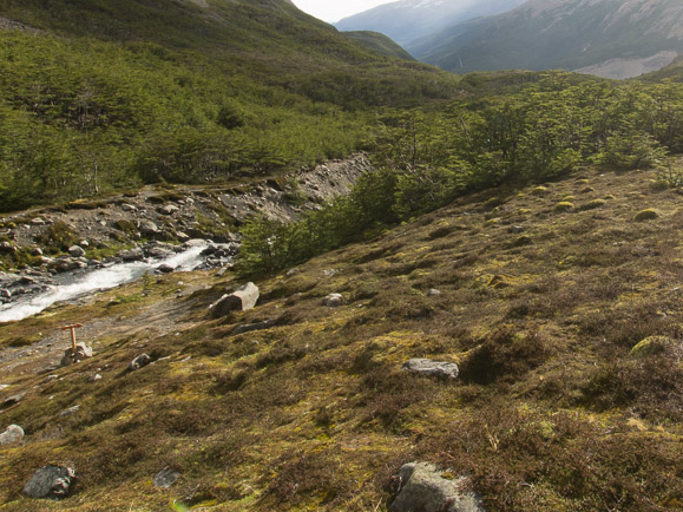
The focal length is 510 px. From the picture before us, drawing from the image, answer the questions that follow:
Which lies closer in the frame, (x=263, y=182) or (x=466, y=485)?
(x=466, y=485)

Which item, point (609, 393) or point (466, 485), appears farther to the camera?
point (609, 393)

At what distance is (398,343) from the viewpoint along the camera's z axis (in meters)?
12.1

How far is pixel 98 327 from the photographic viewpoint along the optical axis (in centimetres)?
2791

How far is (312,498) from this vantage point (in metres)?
7.26

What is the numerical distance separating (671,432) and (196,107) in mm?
75760

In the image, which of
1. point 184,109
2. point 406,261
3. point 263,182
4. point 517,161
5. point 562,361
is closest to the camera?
point 562,361

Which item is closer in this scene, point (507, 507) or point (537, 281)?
point (507, 507)

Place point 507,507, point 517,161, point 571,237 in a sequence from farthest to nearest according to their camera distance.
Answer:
point 517,161
point 571,237
point 507,507

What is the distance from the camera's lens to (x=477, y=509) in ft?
18.4

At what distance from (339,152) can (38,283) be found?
4109 cm

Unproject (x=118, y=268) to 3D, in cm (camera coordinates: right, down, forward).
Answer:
(-1368, 14, 3873)

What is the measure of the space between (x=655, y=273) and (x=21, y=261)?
119ft

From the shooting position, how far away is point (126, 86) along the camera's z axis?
70.9m

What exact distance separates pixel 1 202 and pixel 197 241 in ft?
43.1

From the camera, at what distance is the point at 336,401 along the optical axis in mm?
10218

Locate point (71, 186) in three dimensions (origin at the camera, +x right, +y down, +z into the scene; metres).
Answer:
(-21.39, -6.60, 49.01)

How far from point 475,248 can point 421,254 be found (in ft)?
8.27

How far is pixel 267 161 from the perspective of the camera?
6230 centimetres

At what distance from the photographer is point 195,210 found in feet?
160

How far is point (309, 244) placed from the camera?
30.7 metres

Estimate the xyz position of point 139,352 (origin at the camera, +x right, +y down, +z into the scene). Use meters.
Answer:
(-5.86, 2.68, 18.89)

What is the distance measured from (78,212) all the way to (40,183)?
702cm
